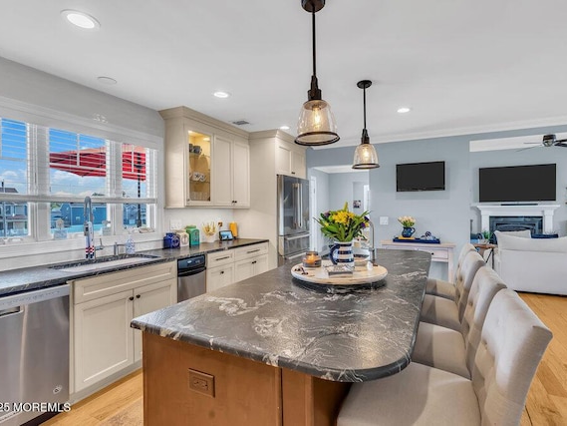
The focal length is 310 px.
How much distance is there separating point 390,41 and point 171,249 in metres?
2.77

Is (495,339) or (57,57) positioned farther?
(57,57)

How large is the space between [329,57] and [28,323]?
2623mm

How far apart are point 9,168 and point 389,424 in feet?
9.47

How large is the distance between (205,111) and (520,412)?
350 cm

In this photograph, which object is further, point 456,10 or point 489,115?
point 489,115

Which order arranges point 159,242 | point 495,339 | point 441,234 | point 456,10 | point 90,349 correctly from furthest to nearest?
point 441,234
point 159,242
point 90,349
point 456,10
point 495,339

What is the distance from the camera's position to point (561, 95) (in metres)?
3.05

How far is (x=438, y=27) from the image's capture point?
1908 mm

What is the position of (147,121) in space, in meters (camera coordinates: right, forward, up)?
(-1.45, 3.36, 0.98)

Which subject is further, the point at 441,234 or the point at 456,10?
the point at 441,234

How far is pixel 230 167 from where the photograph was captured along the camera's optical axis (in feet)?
13.5

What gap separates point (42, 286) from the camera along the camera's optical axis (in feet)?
6.38

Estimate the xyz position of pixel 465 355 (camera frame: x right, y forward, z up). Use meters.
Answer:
(0.89, 1.49, -0.69)

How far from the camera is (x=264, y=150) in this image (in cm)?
443

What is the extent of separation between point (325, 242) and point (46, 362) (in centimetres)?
608

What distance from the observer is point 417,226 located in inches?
188

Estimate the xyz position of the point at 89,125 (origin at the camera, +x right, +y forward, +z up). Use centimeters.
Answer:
(-172, 280, 78)

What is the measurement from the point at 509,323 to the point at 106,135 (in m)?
3.29

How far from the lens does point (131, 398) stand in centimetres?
223

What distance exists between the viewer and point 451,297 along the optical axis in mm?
2387

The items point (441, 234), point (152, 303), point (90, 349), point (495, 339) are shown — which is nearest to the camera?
point (495, 339)

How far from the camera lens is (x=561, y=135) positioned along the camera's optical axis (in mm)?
4723
